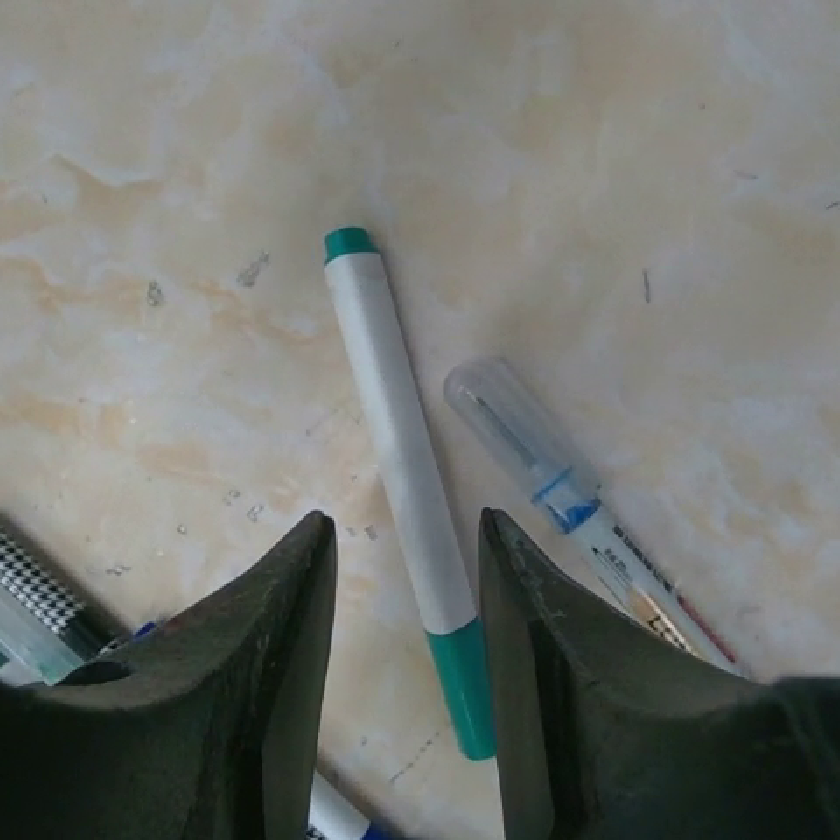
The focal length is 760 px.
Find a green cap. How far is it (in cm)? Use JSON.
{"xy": [461, 660], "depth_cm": 17.1}
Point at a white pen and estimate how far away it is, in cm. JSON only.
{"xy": [511, 424], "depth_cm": 17.3}
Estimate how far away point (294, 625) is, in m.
0.094
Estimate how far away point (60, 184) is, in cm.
18.4
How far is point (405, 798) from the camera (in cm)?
18.0
